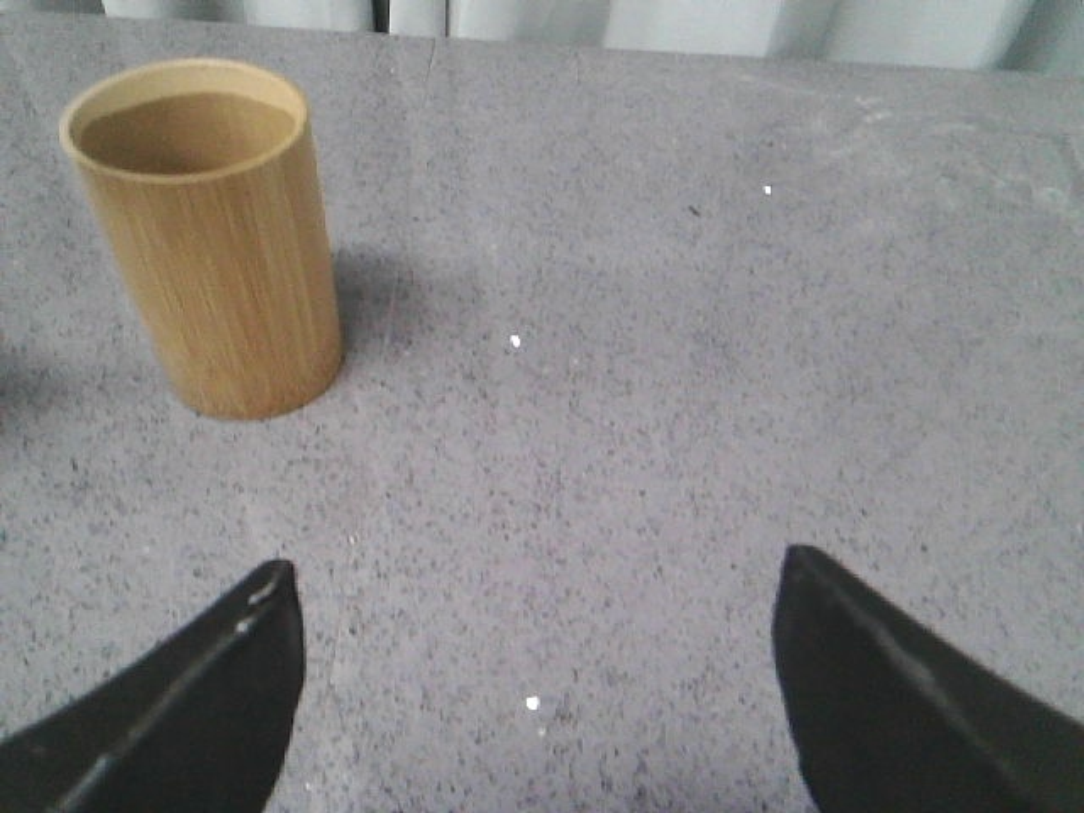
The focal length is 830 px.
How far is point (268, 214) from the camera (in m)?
0.292
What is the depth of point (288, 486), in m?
0.345
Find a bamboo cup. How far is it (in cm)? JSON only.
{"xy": [193, 153], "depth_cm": 33.4}
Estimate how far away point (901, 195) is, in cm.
51.4
